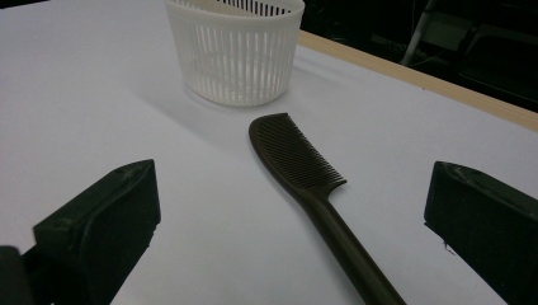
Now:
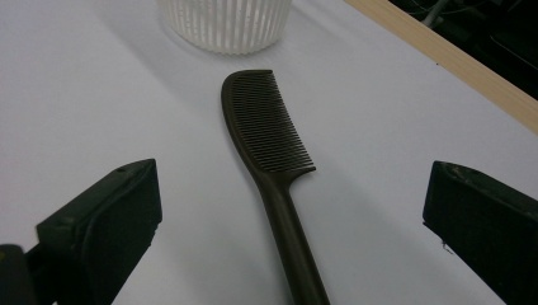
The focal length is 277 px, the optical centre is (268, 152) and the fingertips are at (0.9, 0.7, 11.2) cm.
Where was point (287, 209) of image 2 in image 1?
[332, 215]
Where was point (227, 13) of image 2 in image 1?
[239, 76]
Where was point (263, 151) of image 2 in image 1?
[297, 173]
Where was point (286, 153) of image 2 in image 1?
[317, 172]
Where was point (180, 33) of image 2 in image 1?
[205, 97]
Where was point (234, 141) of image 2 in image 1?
[268, 169]
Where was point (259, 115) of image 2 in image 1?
[286, 146]
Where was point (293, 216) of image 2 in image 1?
[339, 219]
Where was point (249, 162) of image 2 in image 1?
[287, 182]
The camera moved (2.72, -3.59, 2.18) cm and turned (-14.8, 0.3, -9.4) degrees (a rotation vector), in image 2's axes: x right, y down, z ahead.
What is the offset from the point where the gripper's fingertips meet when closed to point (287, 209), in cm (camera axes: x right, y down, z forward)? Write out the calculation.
Same point in image 1: (332, 215)
Lens distortion: small
Without the rotation = (332, 215) rotated by (14.8, -0.3, 9.4) degrees = (324, 152)
Shift in y = 152 - 209 = -57 px
Pixels from centre = 152 - 152 = 0 px
Depth = (focal length * move down - pixels from centre * move ahead) / shift = (277 * (-3.59) - 0 * 2.18) / (-57) = (-994.43 - 0) / (-57) = -994.43 / (-57) = 17.4 cm
Right of the camera = (x - centre x) * depth / focal length = (287 - 268) * 17.4 / 277 = 1.2 cm
Down from the camera = (y - centre y) * depth / focal length = (209 - 152) * 17.4 / 277 = 3.6 cm
Offset = (right, down, depth) - fingertips = (1.2, 3.6, 17.4) - (0.9, 0.7, 11.2) = (0.3, 2.9, 6.2) cm
Between the fingers? no
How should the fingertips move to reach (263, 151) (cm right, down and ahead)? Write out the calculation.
Same point in image 1: (297, 173)
Lens distortion: small
Without the rotation = (297, 173) rotated by (14.8, -0.3, 9.4) degrees = (298, 106)
Shift in y = 106 - 151 = -45 px
Pixels from centre = 106 - 152 = -46 px
Depth = (focal length * move down - pixels from centre * move ahead) / shift = (277 * (-3.59) - (-46) * 2.18) / (-45) = (-994.43 - (-100.28)) / (-45) = -894.15 / (-45) = 19.9 cm
Right of the camera = (x - centre x) * depth / focal length = (263 - 268) * 19.9 / 277 = -0.4 cm
Down from the camera = (y - centre y) * depth / focal length = (151 - 152) * 19.9 / 277 = -0.1 cm
Offset = (right, down, depth) - fingertips = (-0.4, -0.1, 19.9) - (0.9, 0.7, 11.2) = (-1.3, -0.8, 8.7) cm
Between the fingers? no
